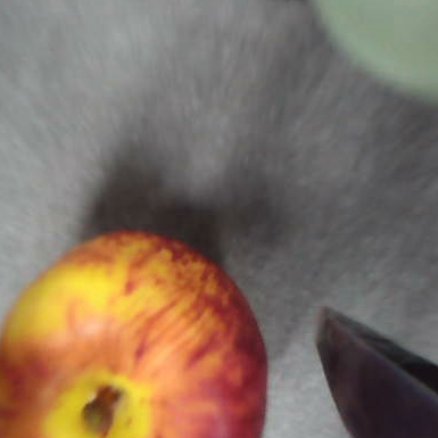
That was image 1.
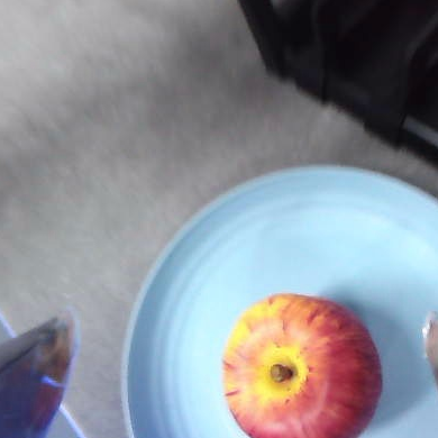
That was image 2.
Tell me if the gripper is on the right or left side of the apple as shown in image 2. left
